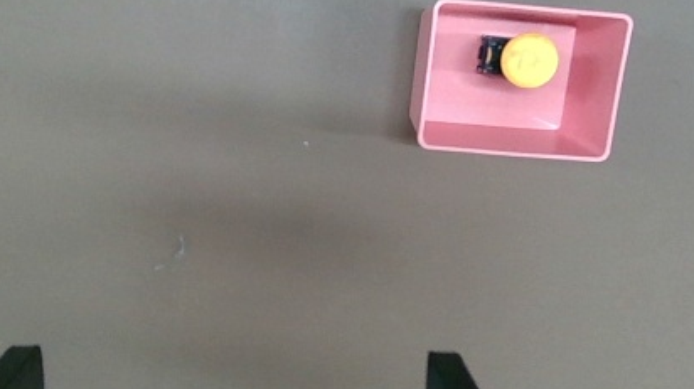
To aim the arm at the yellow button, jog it 0.184 m to the right and 0.075 m up.
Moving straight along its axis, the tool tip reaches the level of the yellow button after 0.298 m.
